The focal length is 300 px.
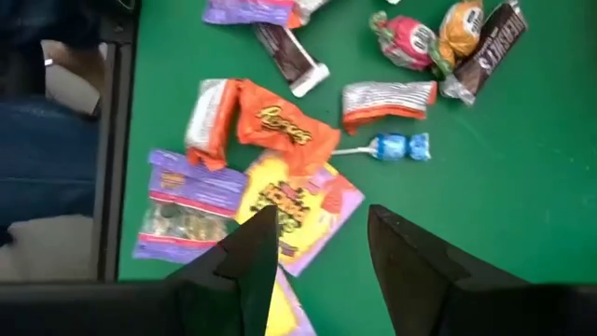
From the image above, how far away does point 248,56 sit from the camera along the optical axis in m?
0.23

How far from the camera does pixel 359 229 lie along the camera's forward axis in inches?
9.15

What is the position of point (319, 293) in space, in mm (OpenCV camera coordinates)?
(19, 97, 232)

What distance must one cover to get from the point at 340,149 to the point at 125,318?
207 mm

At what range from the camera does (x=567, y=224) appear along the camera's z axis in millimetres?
233

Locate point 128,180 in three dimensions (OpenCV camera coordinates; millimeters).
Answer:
(-128, 10, 231)

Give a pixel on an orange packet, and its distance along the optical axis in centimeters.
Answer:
(275, 121), 21.7 centimeters

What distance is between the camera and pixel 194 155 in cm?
20.8

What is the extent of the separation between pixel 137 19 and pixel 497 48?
27.1 cm

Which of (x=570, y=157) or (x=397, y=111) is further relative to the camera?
(x=570, y=157)

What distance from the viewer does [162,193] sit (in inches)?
8.50

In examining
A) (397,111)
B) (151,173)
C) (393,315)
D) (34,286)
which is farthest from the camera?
(151,173)

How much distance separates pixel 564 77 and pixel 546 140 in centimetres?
5.2

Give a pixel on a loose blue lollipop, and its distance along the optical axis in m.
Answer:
[396, 146], 0.215 m

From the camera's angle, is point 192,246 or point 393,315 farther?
point 192,246

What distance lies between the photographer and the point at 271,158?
0.23 m

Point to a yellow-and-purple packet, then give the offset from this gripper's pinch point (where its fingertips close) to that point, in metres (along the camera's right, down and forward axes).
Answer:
(294,209), offset (-0.011, 0.012, 0.112)

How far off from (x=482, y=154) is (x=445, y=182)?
0.120 feet

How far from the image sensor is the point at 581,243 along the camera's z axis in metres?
0.23

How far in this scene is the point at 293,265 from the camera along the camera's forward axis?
0.740 feet
